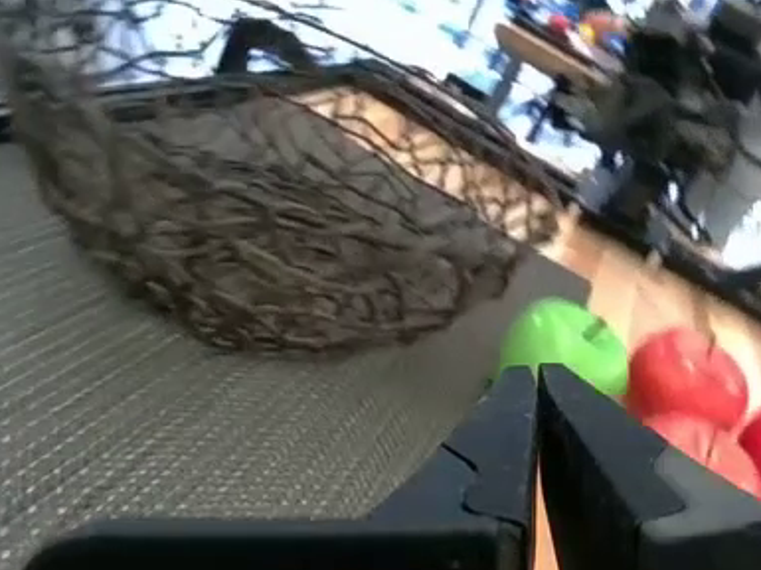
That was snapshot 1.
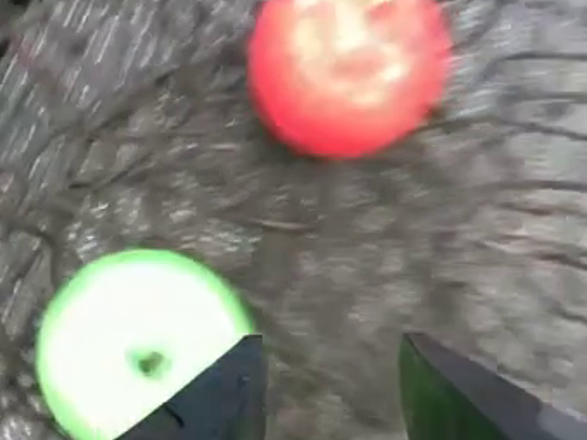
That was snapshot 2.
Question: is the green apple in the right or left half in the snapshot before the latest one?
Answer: right

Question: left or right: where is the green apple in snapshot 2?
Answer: left

